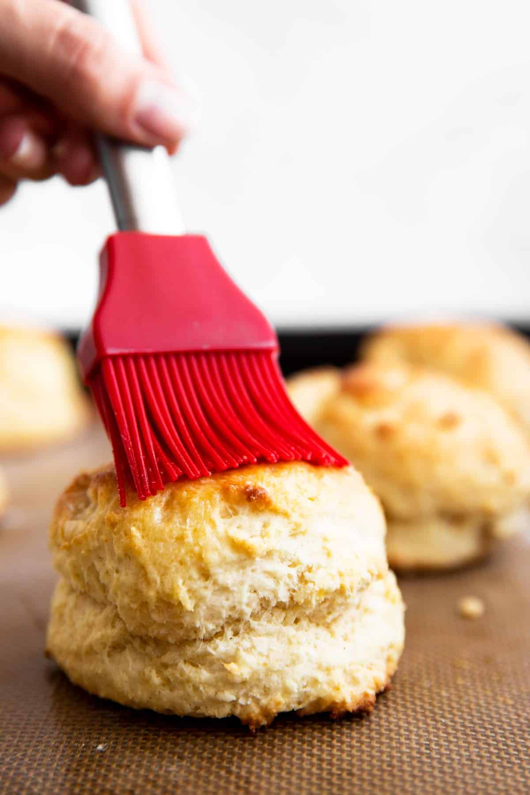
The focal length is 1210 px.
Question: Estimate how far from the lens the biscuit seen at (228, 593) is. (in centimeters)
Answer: It's about 21.0 cm away.

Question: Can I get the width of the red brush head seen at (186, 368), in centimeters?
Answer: I'd put it at 3.6 cm.

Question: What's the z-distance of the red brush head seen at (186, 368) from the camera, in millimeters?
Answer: 228 mm, roughly.

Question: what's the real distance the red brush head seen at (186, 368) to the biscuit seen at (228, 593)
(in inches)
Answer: The distance is about 1.7 in.

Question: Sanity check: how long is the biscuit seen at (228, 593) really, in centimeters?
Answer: Probably 6.1 cm.

